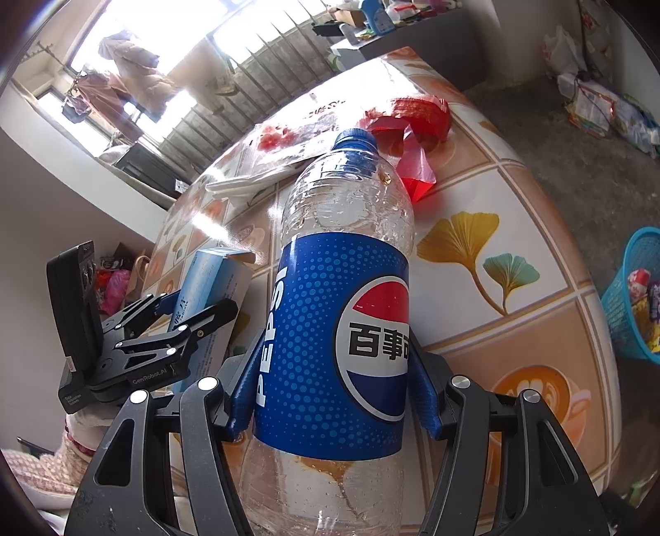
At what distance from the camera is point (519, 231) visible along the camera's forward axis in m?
0.115

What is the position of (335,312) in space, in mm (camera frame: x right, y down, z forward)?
(-1, 13, 81)

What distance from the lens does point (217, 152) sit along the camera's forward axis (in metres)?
2.069

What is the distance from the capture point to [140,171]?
48.12 inches

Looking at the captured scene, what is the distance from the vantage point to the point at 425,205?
157 millimetres

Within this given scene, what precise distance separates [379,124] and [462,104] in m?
0.091

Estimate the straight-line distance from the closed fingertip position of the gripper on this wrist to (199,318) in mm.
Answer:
103

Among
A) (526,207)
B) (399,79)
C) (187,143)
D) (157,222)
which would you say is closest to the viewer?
(526,207)

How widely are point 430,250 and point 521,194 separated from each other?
72 mm

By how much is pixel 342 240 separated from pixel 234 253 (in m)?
0.137

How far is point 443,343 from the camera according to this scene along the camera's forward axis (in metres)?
0.118

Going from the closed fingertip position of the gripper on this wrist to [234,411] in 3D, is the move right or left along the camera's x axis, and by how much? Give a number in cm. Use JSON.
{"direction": "left", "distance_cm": 3.5}

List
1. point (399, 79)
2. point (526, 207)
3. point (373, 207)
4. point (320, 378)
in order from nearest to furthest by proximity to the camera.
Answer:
point (320, 378) < point (373, 207) < point (526, 207) < point (399, 79)

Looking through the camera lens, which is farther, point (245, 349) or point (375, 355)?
point (245, 349)

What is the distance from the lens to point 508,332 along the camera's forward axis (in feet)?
0.330

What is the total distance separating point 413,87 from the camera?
22.3cm

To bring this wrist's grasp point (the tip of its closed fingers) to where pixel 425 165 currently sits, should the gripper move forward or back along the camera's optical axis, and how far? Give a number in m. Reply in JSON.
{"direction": "forward", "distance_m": 0.021}

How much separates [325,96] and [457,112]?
0.242 meters

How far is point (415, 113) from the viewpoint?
167mm

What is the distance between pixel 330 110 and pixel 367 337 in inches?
8.85

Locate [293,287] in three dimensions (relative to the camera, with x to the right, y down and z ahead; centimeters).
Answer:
(-1.6, 0.5, 9.0)

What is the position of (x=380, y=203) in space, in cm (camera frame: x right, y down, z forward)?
(1.7, -2.8, 9.9)

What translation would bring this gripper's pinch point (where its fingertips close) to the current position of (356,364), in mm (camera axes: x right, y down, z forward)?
(4, -7, -53)

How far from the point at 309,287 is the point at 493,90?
1237 mm

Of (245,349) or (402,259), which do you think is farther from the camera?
(245,349)

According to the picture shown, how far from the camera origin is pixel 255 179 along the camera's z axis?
0.860 feet
